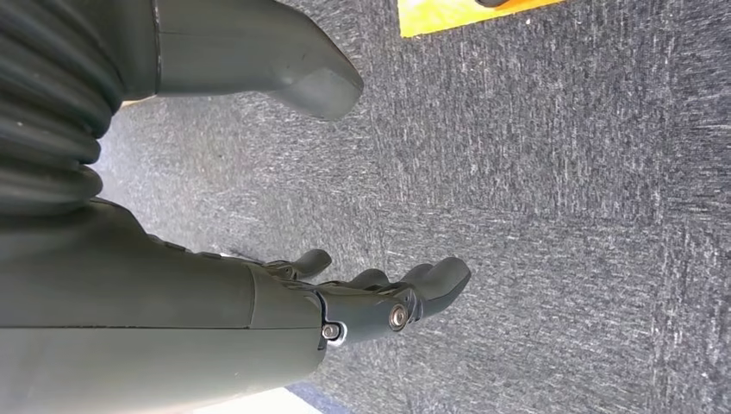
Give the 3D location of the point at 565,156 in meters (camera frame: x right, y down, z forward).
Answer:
(0.270, -0.074, 0.495)

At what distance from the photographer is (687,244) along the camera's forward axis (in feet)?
1.438

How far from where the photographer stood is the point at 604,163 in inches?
18.43

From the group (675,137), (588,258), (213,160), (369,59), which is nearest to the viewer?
(675,137)

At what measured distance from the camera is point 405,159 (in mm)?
668

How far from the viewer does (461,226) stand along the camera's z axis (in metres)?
0.634

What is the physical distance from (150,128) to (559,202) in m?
1.421

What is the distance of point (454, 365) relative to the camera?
73.4 cm

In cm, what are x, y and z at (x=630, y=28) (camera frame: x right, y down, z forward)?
(29.8, -20.5, 41.1)

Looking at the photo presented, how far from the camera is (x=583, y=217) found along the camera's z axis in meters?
0.505

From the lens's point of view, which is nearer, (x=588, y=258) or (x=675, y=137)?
(x=675, y=137)

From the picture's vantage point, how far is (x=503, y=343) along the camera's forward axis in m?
0.646

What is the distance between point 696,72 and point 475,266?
1.256 feet

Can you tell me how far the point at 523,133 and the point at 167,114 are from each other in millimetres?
1182

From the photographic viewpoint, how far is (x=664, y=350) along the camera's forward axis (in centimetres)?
48.8

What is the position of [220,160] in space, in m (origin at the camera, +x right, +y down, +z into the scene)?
(-0.433, -0.154, 1.112)

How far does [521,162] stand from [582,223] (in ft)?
0.386

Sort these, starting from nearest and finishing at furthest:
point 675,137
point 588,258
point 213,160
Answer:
point 675,137 → point 588,258 → point 213,160

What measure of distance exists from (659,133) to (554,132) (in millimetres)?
112

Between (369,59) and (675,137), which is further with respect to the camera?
(369,59)

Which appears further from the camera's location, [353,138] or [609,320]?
[353,138]

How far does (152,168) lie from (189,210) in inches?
11.49

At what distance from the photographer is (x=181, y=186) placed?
4.467 ft
